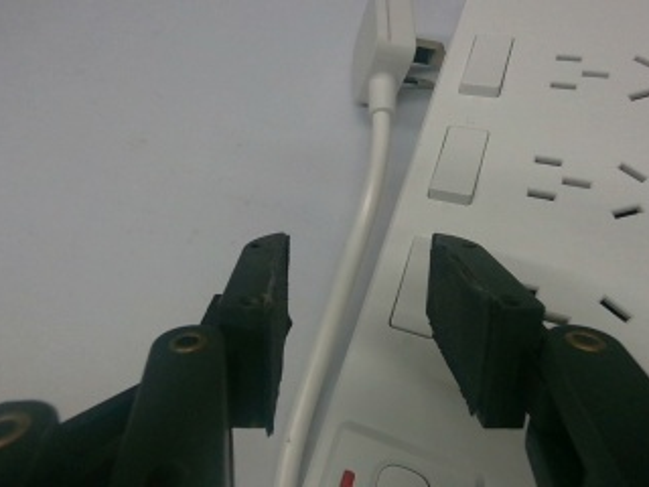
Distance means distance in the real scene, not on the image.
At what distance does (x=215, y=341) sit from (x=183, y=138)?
0.542ft

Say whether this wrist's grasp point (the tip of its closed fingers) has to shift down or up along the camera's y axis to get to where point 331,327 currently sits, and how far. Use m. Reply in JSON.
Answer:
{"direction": "down", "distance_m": 0.021}

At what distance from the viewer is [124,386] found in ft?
0.546

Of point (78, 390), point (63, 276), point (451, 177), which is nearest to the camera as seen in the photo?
point (451, 177)

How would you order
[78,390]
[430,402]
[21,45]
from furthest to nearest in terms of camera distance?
1. [21,45]
2. [78,390]
3. [430,402]

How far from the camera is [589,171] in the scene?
13.5 cm

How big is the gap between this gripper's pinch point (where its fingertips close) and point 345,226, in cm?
6.3

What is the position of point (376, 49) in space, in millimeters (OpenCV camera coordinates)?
(19, -72, 164)

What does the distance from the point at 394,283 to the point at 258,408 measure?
0.222 feet

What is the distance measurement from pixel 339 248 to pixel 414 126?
2.45 inches

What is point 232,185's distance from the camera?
194 millimetres

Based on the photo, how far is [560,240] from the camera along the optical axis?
12.8 centimetres

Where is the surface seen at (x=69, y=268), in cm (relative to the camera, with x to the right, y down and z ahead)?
(-11.4, 1.1, 19.6)

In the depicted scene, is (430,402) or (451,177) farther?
(451,177)

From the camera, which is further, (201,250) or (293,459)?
(201,250)

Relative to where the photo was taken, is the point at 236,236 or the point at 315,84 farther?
the point at 315,84

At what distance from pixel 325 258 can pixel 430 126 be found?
0.201ft

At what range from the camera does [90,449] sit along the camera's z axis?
61 mm

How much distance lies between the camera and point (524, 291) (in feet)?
0.250

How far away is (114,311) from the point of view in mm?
181

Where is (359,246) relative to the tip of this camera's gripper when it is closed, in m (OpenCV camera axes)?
(0.004, -0.005, 0.037)

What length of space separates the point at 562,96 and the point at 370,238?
0.266ft

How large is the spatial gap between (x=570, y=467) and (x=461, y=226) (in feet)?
0.272

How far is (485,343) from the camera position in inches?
2.92

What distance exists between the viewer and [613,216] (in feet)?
0.418

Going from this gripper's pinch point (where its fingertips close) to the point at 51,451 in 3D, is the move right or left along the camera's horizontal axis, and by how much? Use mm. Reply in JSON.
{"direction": "left", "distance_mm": 43}

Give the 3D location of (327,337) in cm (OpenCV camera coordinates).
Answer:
(0.1, 3.1, 14.3)
